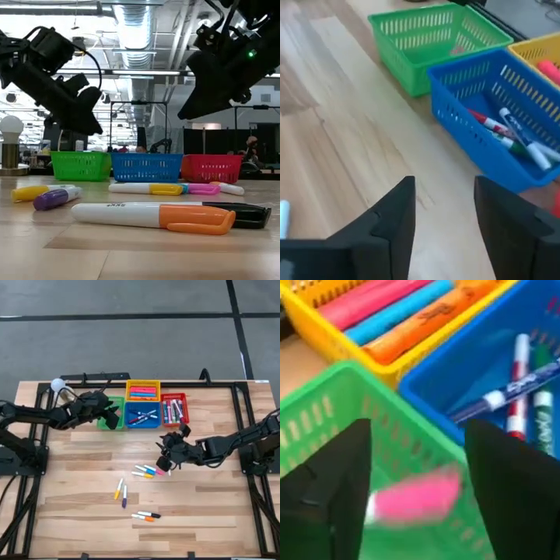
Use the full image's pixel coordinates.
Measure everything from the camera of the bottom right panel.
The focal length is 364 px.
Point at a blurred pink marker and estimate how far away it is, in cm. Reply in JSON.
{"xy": [414, 498], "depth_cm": 16.0}
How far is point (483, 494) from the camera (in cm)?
9.3
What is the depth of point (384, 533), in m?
0.18
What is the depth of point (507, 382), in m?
0.25
